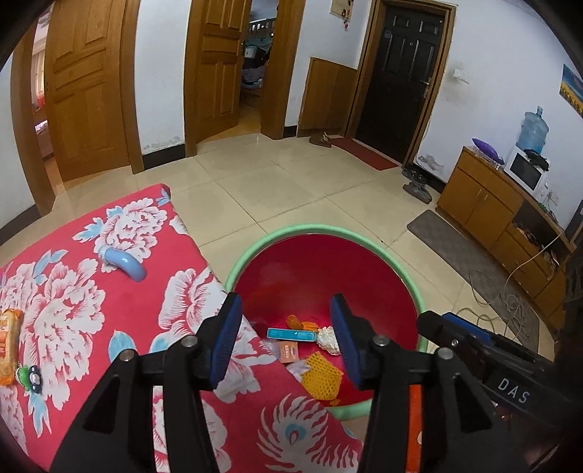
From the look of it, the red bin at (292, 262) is 33.3 cm from the camera.
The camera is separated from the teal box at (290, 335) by 39.9 cm.
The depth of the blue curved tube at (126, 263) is 18.1 cm.
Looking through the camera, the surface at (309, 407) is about 13.5 cm away.
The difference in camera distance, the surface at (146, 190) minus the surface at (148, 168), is -109.8 cm.
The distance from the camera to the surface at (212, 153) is 165.8 cm.
